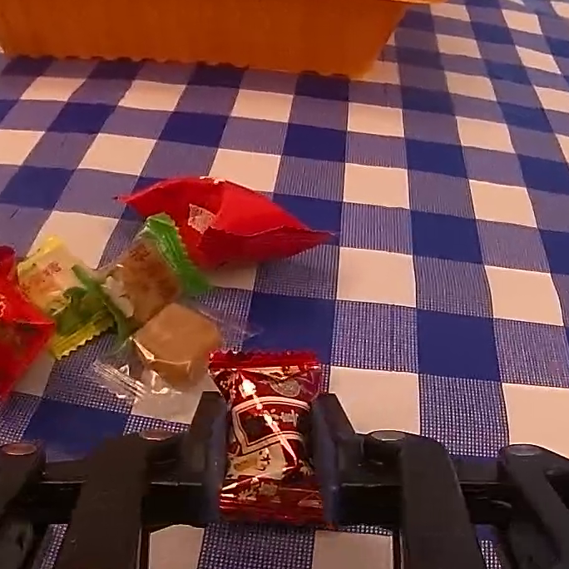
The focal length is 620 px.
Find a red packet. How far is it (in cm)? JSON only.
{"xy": [267, 391], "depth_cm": 14.5}
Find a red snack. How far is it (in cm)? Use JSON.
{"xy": [225, 222], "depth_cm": 19.0}
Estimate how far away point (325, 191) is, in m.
0.255
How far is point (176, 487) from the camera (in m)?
0.086
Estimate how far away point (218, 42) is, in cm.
31.5
